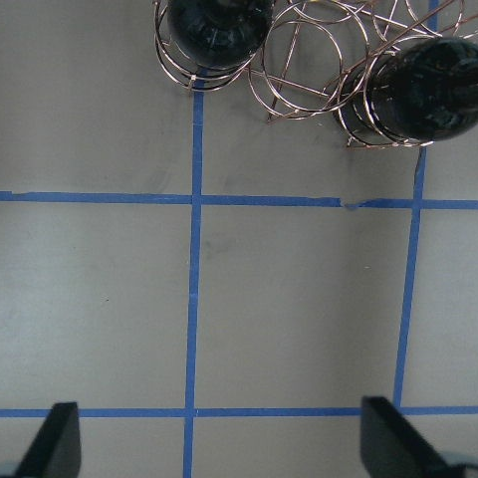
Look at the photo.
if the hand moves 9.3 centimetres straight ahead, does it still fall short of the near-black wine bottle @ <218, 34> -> Yes.
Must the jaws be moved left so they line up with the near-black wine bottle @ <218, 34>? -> No.
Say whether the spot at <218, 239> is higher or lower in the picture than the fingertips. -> Higher.
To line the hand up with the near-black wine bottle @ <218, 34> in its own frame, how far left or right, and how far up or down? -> 1.0 centimetres right, 17.6 centimetres up.
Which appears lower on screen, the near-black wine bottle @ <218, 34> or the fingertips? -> The fingertips.
